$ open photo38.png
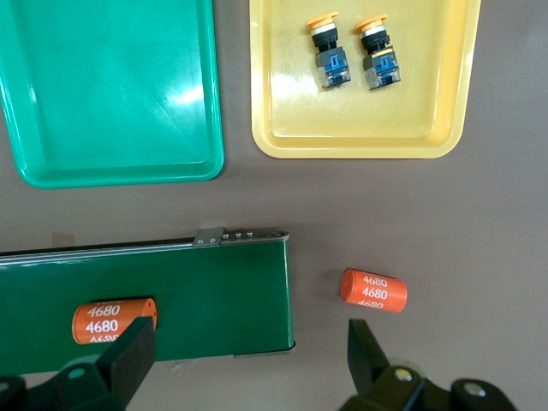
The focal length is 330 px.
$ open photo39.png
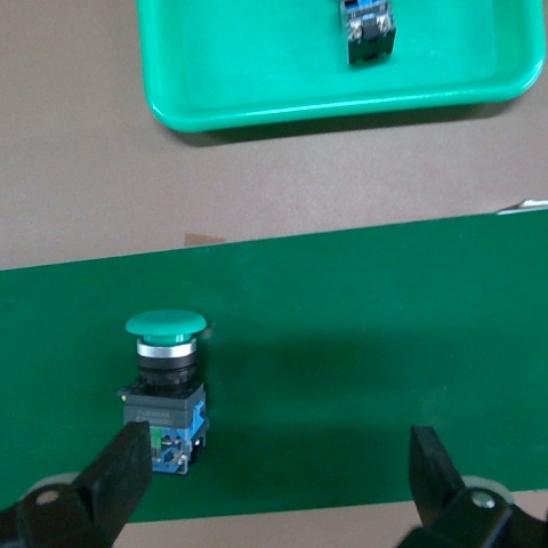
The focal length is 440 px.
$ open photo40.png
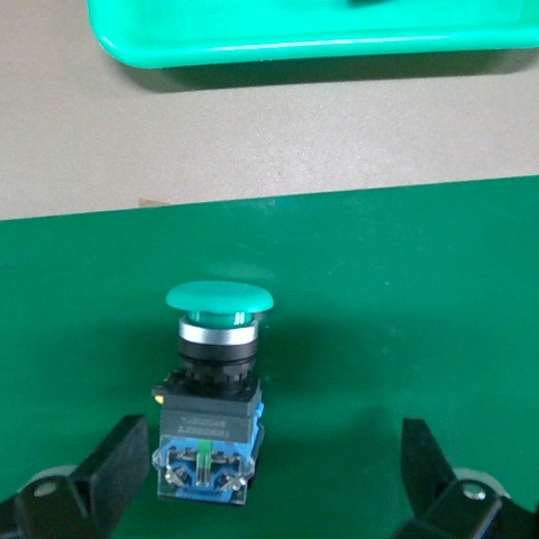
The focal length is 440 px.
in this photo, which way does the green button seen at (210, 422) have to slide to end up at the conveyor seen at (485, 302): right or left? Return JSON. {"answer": "right"}
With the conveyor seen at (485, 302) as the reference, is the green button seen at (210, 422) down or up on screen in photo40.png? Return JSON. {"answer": "down"}
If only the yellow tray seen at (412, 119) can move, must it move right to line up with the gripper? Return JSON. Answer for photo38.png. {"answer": false}
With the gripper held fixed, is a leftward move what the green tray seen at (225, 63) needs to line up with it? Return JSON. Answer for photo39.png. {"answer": false}
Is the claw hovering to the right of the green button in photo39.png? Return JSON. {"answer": true}
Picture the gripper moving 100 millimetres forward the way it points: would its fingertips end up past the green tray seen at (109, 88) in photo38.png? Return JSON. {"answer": false}
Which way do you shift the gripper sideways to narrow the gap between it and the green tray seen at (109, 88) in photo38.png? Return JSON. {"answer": "left"}
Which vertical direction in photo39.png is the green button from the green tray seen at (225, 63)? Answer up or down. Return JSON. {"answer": "down"}
